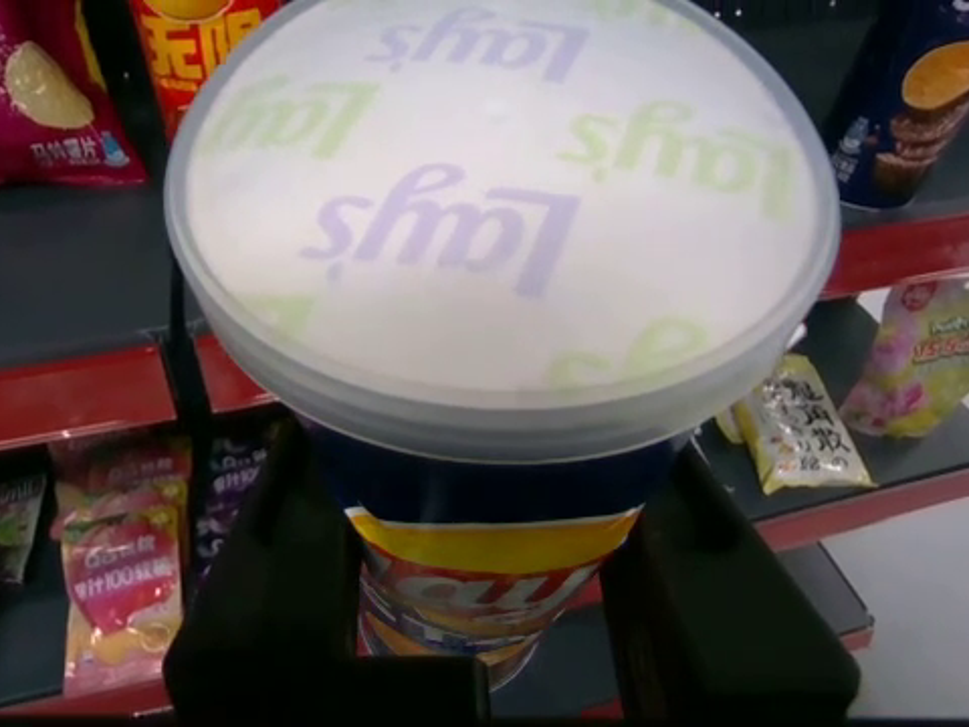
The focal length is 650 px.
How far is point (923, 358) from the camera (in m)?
0.741
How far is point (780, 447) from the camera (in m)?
0.767
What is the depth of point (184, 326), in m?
0.336
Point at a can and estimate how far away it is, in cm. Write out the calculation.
Pixel: (937, 41)
Opposite edges: (863, 47), (965, 115)
Apparent size = sqrt((965 - 863)**2 + (115 - 47)**2) = 123 px
Physical size ~ 6.9 cm
Distance from the camera = focal length * physical size / apparent size = 650 * 6.9 / 123 = 36.5 cm
